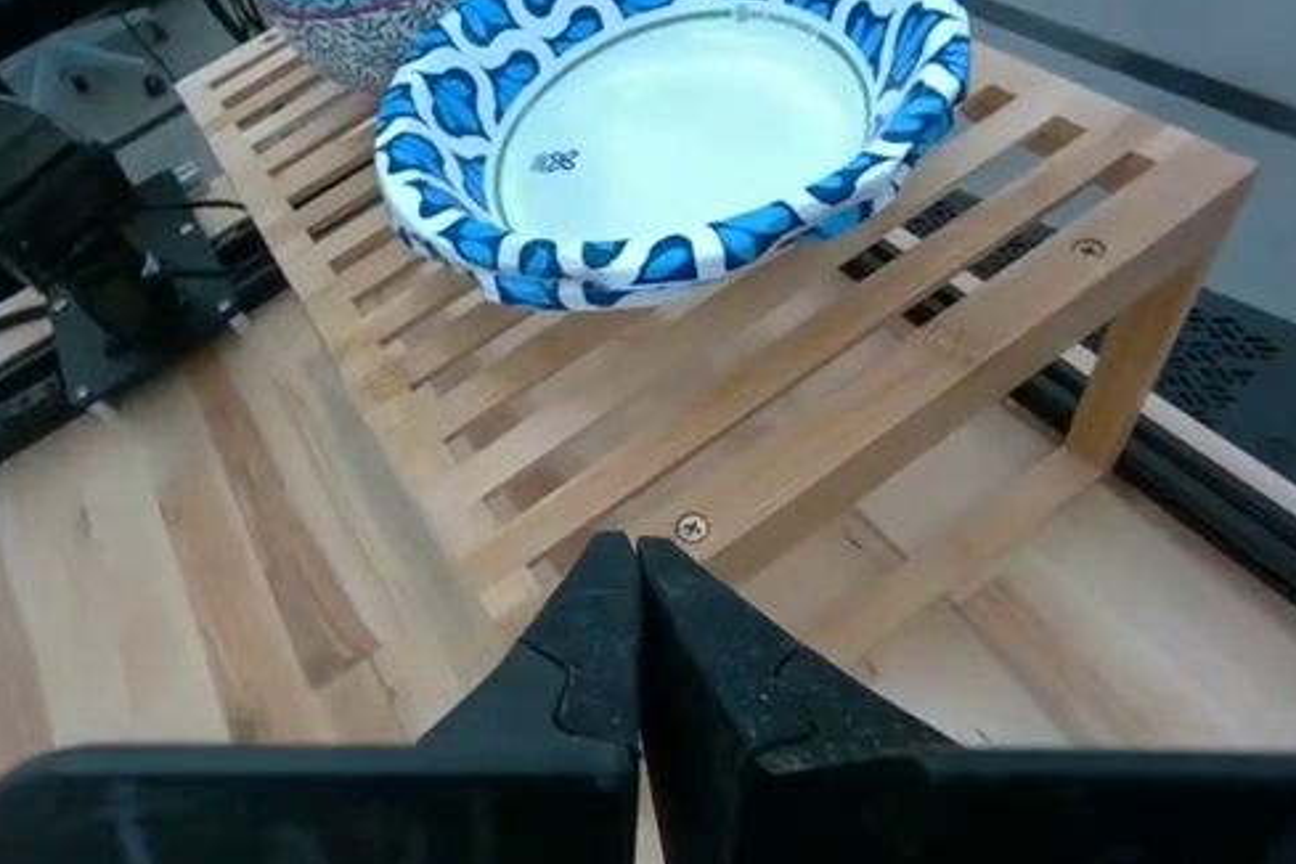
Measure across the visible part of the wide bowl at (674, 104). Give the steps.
Actual size ≈ 17.3 cm
Opposite edges: (375, 128), (952, 128)
Apparent size = 952 − 375 = 577 px
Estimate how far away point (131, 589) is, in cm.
49.2
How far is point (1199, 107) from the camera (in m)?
1.53
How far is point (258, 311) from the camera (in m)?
0.61
